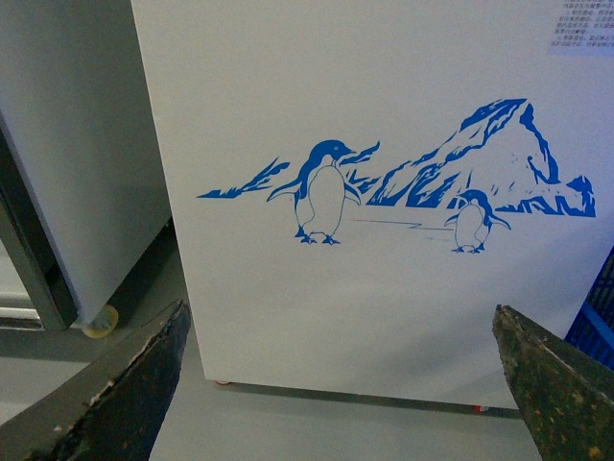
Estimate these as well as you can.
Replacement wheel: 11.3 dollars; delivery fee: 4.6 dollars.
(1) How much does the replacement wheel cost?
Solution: The replacement wheel costs 11.3 dollars.
(2) Using depth, how far is point (4, 171) from point (130, 390)?
Solution: That's roughly 0.564 m.
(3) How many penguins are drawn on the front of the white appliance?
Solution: Two penguins
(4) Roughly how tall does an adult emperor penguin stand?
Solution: An adult emperor penguin stands a little over 1 metre tall.
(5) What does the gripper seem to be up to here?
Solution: Facing a white appliance with open, empty fingers
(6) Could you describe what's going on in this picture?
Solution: A big white box-shaped appliance stands on a grey floor, its front decorated with a blue polar scene. A plain grey panel-sided unit stands to its left, with a yellowish wheel near the floor. Two dark gripper fingers reach in from the bottom corners, with nothing between them.
